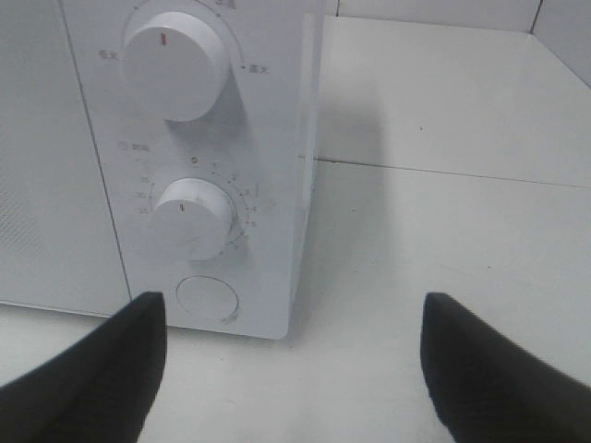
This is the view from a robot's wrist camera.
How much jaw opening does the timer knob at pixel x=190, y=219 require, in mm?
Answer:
37 millimetres
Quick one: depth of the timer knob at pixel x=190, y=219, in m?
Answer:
0.208 metres
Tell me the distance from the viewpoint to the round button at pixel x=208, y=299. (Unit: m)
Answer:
0.261 metres
